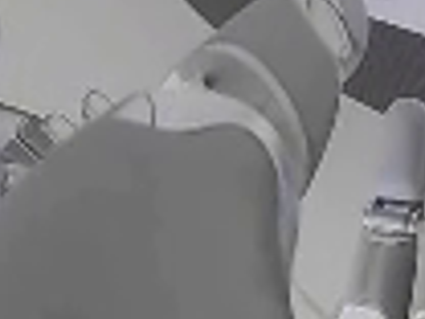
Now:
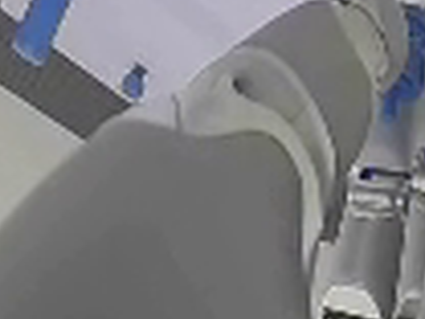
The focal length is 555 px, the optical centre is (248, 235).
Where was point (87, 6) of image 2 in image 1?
out of view
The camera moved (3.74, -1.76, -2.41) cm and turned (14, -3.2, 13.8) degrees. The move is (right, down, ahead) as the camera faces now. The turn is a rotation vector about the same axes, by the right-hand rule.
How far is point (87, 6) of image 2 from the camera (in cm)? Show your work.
Same point in image 1: out of view, so can't triangulate
Depth ≈ 25.8 cm
